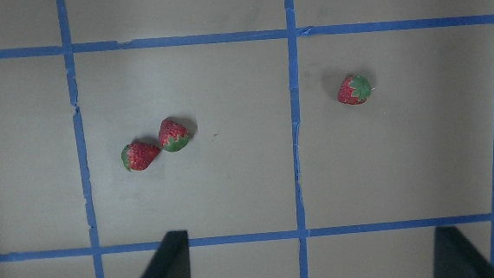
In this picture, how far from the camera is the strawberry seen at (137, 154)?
43.0 cm
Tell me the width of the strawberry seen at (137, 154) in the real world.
3.6 cm
